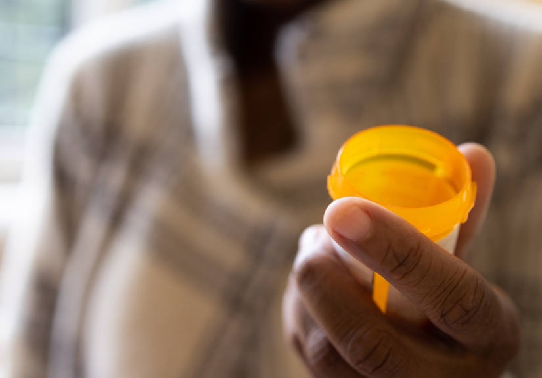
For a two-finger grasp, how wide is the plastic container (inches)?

The breadth of the plastic container is about 1.7 inches.

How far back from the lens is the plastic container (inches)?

The plastic container appears at a camera distance of 8.1 inches.

